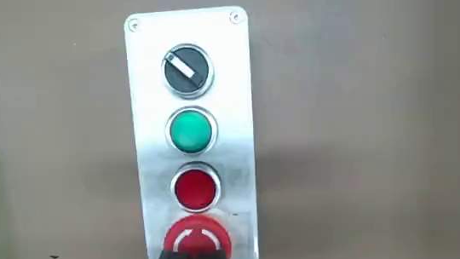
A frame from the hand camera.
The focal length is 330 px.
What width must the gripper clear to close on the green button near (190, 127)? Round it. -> approximately 0.02 metres
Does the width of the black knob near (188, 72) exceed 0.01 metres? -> yes
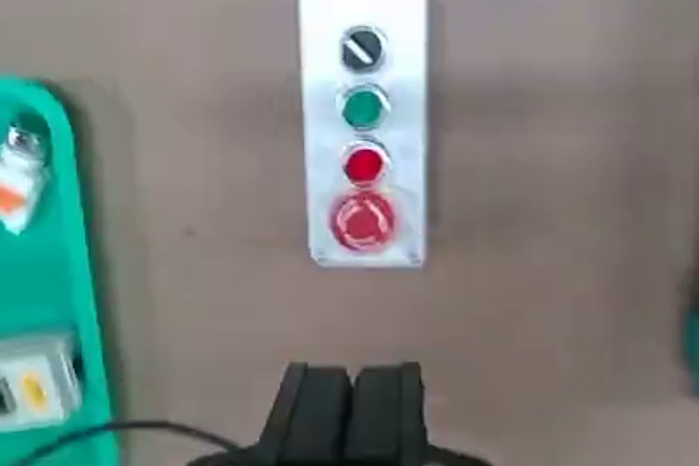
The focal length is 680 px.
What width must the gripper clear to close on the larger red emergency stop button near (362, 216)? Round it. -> approximately 0.04 metres
